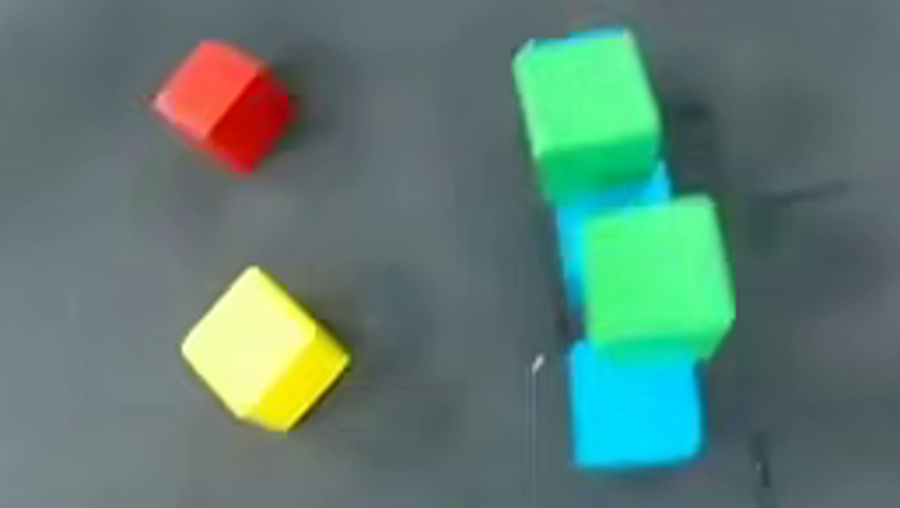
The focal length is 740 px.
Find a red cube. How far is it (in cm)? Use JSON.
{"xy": [222, 99], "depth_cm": 22.0}
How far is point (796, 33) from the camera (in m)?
0.24
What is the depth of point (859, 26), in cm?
23.9
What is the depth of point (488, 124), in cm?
23.9
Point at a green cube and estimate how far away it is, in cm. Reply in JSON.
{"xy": [586, 92], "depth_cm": 17.3}
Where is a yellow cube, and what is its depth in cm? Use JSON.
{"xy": [260, 352], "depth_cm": 18.9}
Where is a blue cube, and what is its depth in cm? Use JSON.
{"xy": [632, 415], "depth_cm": 17.5}
